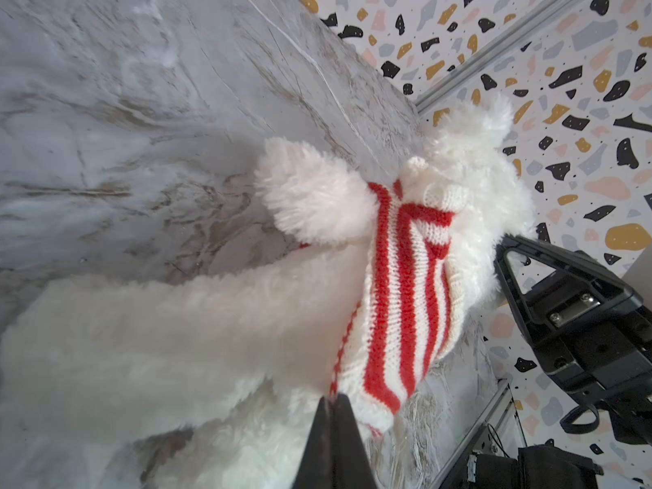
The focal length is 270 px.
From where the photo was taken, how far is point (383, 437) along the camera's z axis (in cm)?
30.5

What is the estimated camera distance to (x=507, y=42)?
2.199 ft

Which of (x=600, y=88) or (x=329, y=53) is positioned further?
(x=600, y=88)

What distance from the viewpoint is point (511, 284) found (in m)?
0.20

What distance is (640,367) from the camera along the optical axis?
0.15m

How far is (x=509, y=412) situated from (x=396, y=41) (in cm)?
83.0

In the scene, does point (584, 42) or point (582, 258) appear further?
point (584, 42)

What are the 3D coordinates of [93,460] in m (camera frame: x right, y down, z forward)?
(-0.128, 0.111, 0.150)

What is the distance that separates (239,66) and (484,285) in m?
0.33

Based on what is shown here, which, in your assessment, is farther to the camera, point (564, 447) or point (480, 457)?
point (564, 447)

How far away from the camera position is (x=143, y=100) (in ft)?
0.77

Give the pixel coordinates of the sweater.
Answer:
(404, 296)

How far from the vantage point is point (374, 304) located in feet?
0.37

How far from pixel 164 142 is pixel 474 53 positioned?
78.5cm

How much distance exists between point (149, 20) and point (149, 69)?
5.1 centimetres

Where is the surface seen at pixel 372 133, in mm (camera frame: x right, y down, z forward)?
(87, -192, 521)

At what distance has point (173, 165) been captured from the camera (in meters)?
0.23

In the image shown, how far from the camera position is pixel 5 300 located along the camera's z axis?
148 mm
